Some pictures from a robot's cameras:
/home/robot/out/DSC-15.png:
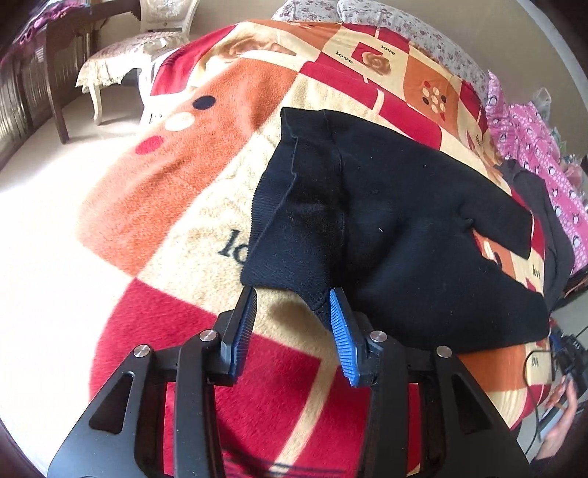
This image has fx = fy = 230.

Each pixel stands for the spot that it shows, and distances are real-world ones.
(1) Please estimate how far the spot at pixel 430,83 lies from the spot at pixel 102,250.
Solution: about 92.5 cm
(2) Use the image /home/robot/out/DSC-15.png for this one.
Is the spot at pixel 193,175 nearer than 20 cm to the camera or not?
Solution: yes
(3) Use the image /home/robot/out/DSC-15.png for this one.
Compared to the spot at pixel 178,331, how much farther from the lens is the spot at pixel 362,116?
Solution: about 16.6 cm
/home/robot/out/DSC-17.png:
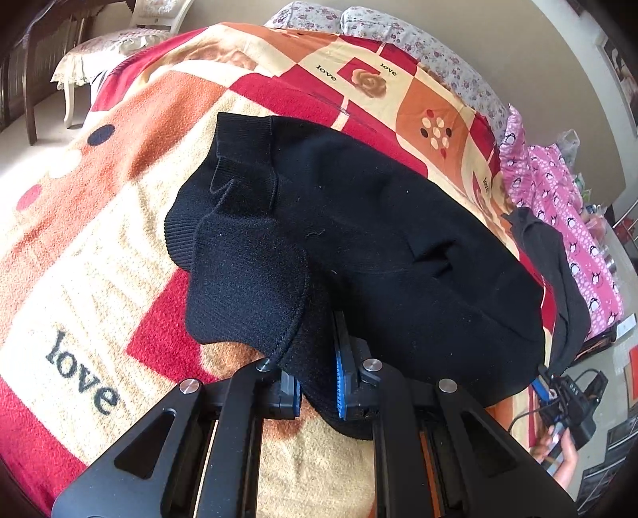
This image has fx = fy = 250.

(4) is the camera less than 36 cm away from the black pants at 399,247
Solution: yes
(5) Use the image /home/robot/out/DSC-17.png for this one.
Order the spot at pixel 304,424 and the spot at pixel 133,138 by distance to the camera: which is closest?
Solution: the spot at pixel 304,424
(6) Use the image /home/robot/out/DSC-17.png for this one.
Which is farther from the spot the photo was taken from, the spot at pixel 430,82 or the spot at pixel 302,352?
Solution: the spot at pixel 430,82
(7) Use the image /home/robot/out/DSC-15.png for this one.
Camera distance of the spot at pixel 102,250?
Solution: about 11.8 cm
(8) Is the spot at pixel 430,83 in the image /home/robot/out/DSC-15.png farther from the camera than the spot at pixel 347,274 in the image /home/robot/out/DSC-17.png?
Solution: yes
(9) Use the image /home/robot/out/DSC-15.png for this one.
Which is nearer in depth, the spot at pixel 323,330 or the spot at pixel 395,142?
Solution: the spot at pixel 323,330
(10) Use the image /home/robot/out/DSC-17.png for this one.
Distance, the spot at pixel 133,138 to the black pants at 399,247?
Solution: about 26.5 cm
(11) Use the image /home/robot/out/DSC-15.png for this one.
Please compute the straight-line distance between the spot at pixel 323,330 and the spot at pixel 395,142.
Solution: about 21.8 cm
